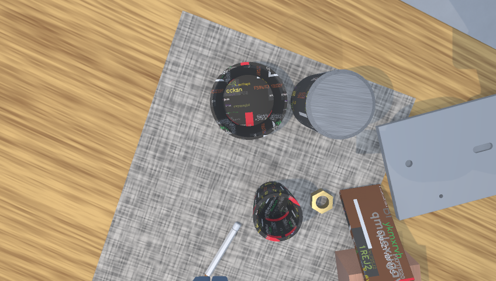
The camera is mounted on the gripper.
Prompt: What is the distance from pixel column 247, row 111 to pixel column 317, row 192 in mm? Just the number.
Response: 133

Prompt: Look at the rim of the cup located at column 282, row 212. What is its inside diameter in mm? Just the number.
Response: 46

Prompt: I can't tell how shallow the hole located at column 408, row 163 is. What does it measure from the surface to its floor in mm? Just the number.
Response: 5

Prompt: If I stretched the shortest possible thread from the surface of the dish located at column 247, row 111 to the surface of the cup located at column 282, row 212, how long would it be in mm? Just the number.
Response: 58

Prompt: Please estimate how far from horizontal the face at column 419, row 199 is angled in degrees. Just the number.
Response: 0

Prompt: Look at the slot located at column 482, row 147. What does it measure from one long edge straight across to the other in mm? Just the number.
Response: 9

